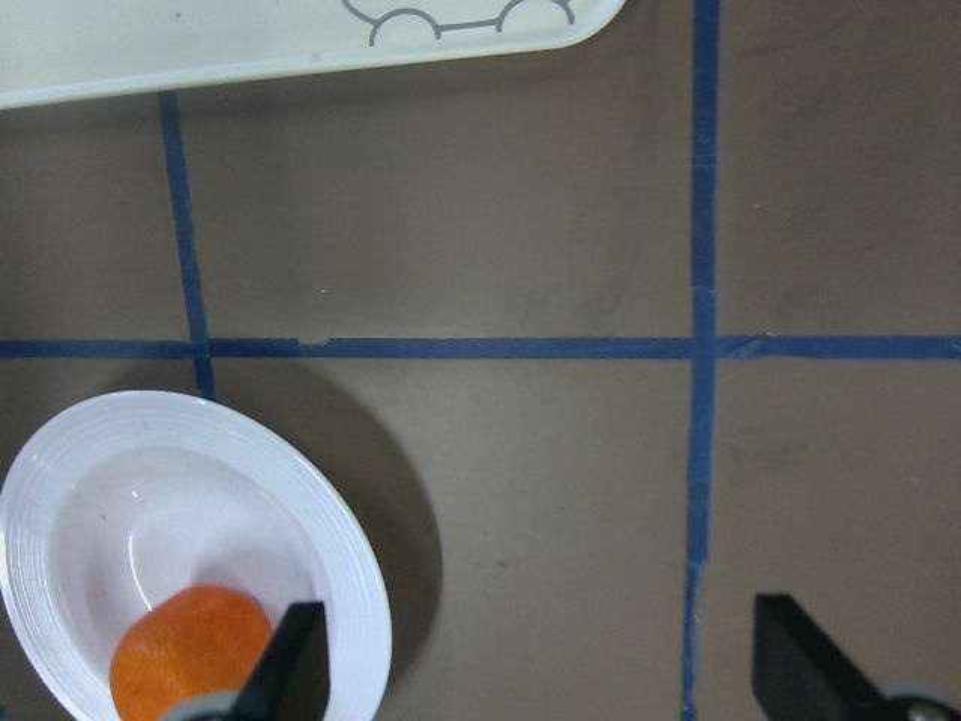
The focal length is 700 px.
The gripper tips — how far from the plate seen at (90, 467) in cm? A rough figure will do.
Something like 28 cm.
